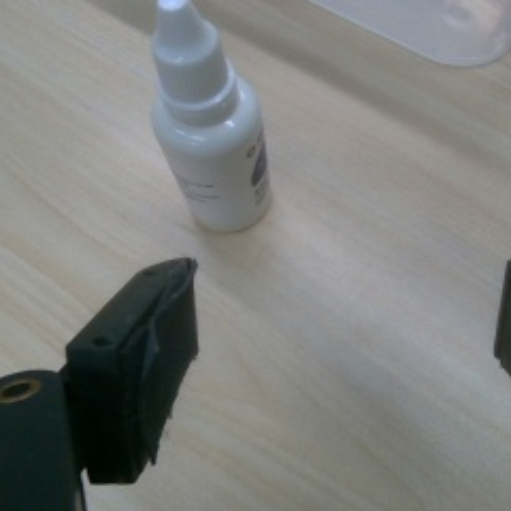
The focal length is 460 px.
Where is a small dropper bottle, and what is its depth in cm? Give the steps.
Pixel: (211, 133)
Edges: (151, 121), (259, 108)
Size in pixels = √((259 - 151)² + (121 - 108)²) = 109 px
Real size ≈ 2.9 cm
Depth = focal length · real size / size in pixels = 460 · 2.9 / 109 = 12.2 cm
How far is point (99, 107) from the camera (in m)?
0.192
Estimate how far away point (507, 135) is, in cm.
18.6
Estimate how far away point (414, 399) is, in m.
0.150
